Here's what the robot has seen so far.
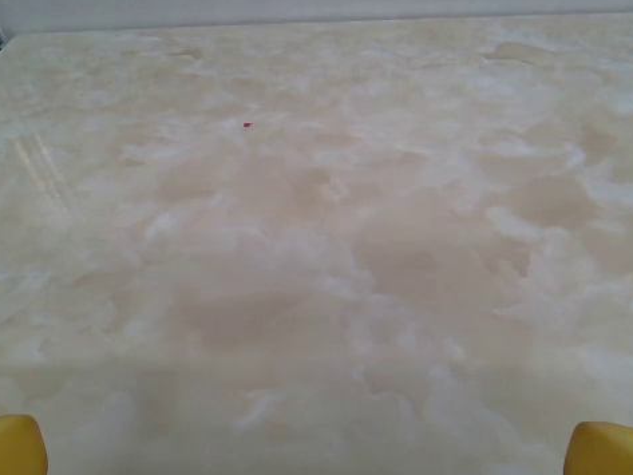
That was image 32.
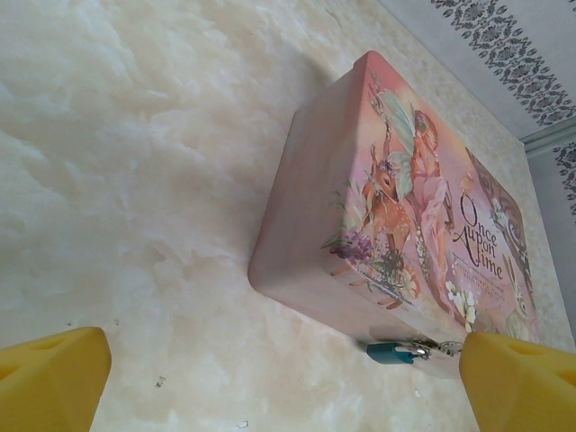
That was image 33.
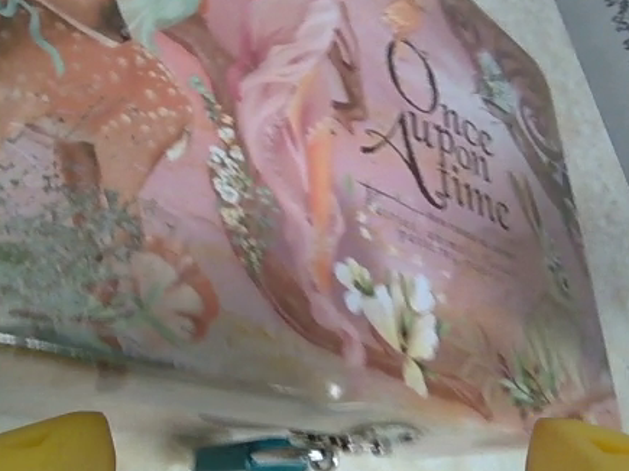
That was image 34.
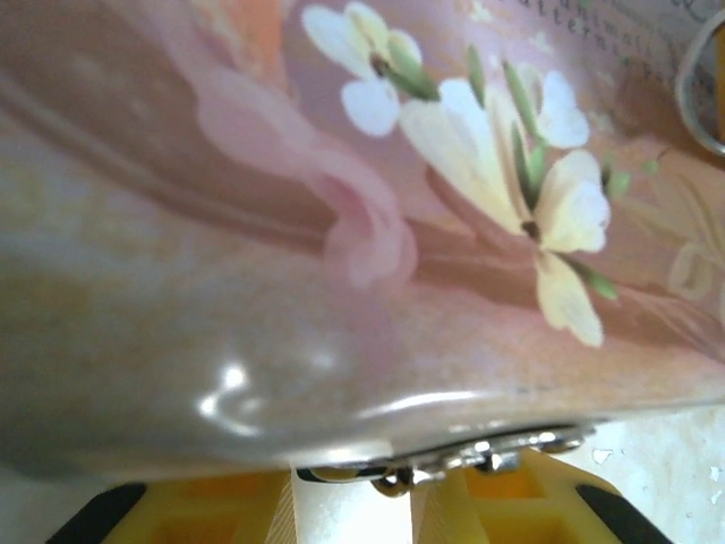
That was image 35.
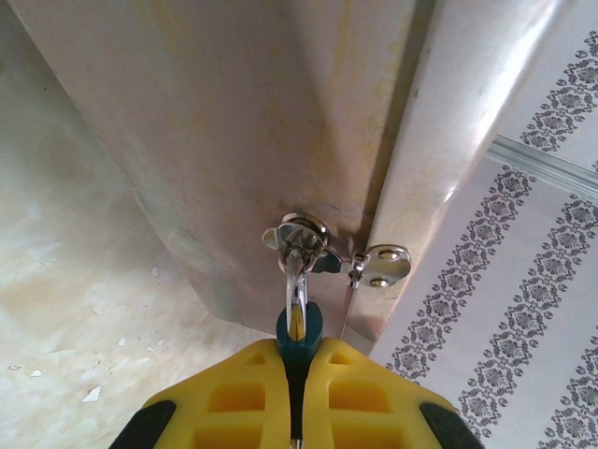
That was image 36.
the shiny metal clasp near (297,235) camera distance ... 3.6 in
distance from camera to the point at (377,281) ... 4.1 in
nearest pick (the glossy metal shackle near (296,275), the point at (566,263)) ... the glossy metal shackle near (296,275)
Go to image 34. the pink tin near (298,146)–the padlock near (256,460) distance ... 3.3 in
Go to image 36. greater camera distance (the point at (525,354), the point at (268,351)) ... the point at (525,354)
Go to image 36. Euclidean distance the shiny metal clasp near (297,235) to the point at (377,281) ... 1.1 in
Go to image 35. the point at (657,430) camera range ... 7.3 in
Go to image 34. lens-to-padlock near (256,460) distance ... 5.9 in
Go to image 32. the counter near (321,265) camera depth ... 8.6 in
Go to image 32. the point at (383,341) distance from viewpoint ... 7.5 in
